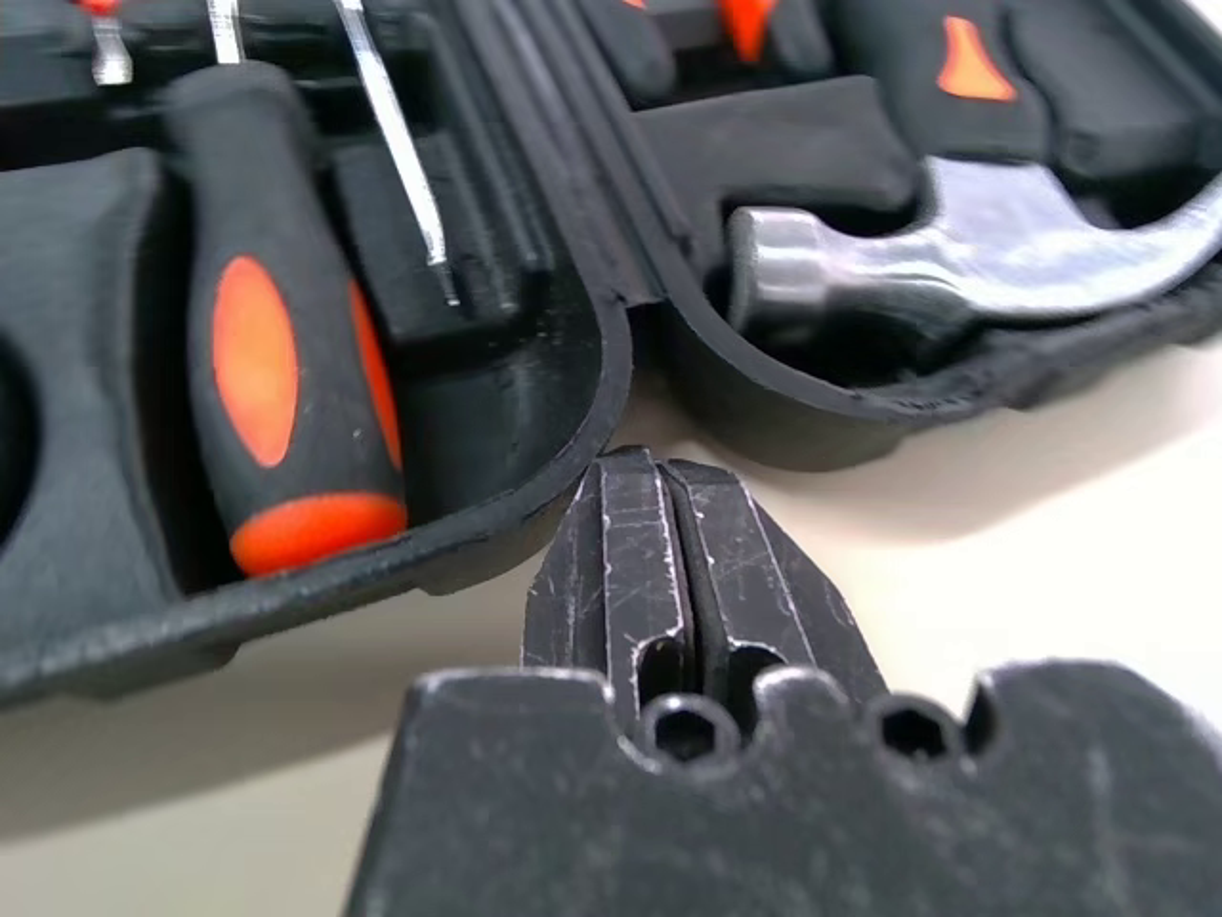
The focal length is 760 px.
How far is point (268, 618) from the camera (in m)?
0.09
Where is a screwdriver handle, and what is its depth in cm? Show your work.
Position in the image: (291, 386)
Edges: (190, 331), (360, 293)
Size in the image = √((360 − 190)² + (331 − 293)²) = 174 px
Real size ≈ 2.6 cm
Depth = focal length × real size / size in the image = 760 × 2.6 / 174 = 11.4 cm
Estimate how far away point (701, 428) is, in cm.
13.9
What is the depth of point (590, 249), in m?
0.13
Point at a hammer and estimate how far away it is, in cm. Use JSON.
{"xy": [969, 113], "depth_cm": 14.8}
